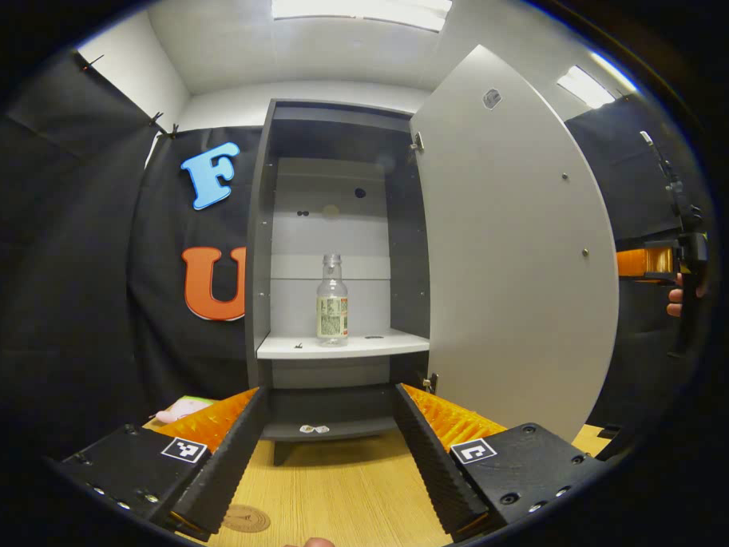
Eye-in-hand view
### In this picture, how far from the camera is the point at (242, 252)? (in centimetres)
81.4 centimetres.

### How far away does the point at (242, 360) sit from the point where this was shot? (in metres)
0.747 metres.

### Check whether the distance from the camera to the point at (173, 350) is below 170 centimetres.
Yes.

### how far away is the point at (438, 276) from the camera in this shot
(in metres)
0.475 metres.

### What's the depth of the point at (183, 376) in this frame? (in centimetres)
69.8 centimetres.

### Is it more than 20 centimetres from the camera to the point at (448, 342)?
Yes.

